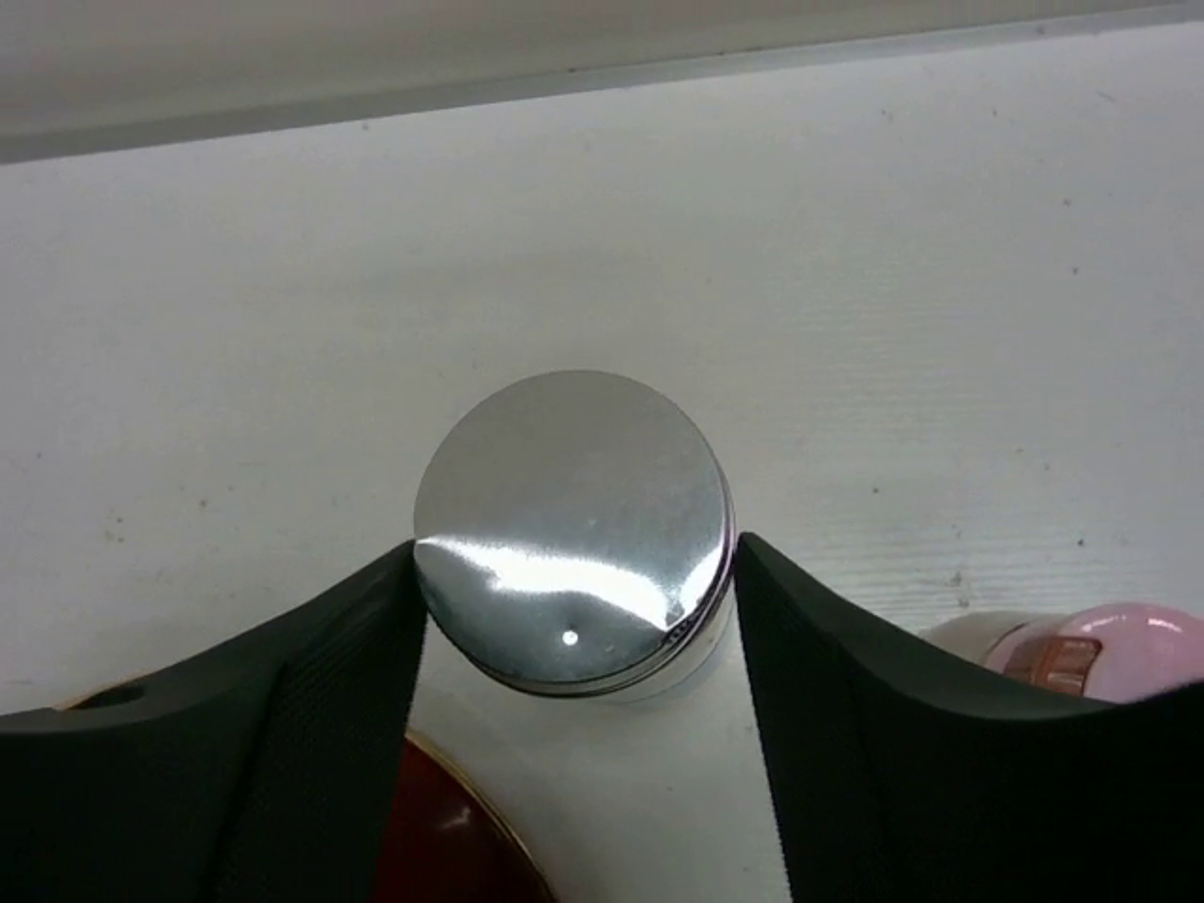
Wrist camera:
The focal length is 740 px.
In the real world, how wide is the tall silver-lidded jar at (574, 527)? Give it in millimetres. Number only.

57

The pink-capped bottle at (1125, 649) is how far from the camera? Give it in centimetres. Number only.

14.7

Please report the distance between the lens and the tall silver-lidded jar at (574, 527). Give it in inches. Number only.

5.1

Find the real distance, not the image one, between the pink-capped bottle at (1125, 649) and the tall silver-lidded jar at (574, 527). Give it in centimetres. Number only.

11.4

